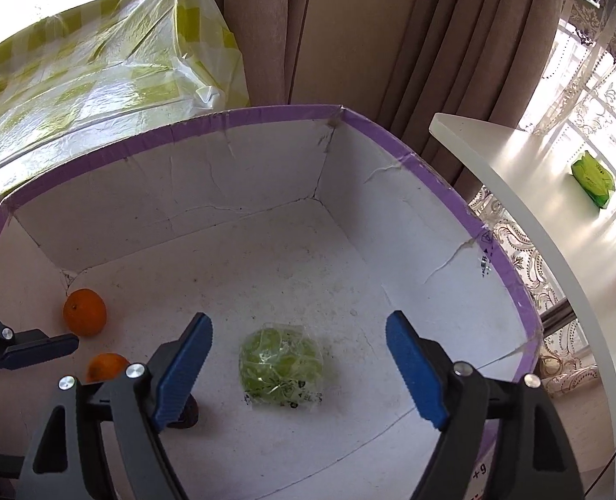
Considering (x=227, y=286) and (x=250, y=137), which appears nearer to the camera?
(x=250, y=137)

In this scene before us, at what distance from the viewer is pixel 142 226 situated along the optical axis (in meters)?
0.20

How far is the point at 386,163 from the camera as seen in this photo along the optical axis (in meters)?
0.20

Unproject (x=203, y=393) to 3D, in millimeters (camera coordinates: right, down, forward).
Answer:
(-76, 106, 166)

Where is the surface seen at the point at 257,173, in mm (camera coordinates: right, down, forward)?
(-45, -68, 231)

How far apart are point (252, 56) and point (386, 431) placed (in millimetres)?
499

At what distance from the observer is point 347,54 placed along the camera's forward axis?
0.51 meters

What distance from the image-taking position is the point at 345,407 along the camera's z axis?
177 millimetres

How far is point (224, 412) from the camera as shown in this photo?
0.527 feet

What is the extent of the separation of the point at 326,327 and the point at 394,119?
0.65 m

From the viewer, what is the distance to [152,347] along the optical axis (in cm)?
17.5

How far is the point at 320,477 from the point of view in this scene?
14.2 centimetres

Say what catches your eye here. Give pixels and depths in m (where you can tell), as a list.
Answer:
- yellow-checked plastic cover (84,70)
- green packet (592,179)
- white shelf (518,170): 0.217 m

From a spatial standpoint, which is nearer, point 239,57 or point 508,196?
point 508,196

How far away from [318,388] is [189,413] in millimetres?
87

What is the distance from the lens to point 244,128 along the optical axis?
18.7 centimetres

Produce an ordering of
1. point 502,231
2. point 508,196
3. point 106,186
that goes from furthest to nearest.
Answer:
point 502,231 > point 508,196 > point 106,186

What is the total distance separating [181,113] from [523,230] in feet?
0.98
